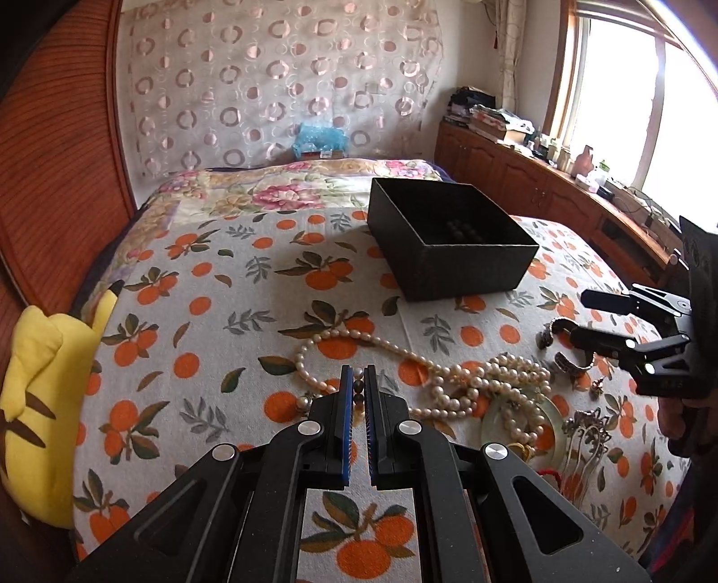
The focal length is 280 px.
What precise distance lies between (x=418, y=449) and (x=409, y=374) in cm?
11.0

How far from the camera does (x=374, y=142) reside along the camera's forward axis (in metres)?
1.841

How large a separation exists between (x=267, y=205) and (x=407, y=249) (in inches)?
34.13

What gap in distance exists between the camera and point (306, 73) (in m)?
1.363

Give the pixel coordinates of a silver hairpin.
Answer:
(583,433)

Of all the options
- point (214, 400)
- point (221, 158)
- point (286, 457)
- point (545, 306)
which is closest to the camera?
point (286, 457)

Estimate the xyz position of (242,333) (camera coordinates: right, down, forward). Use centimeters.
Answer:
(-8.3, 2.0, 18.6)

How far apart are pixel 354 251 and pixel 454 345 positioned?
0.130 meters

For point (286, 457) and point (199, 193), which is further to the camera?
point (199, 193)

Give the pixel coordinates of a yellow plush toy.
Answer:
(40, 404)

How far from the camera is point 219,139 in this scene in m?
1.498

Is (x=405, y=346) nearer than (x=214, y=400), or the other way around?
(x=214, y=400)

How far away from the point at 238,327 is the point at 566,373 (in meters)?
0.269

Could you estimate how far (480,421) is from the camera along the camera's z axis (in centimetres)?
15.4

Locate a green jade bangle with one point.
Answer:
(552, 422)

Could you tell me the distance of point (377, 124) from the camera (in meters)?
1.743

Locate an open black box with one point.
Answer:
[449,237]

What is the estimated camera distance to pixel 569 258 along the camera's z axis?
321 mm

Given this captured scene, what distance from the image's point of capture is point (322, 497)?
0.388 ft

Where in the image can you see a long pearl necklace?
[453, 375]

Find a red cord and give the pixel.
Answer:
(549, 476)

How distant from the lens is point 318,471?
6.4 cm

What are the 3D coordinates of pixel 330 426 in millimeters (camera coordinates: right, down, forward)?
(-9, 38, 81)
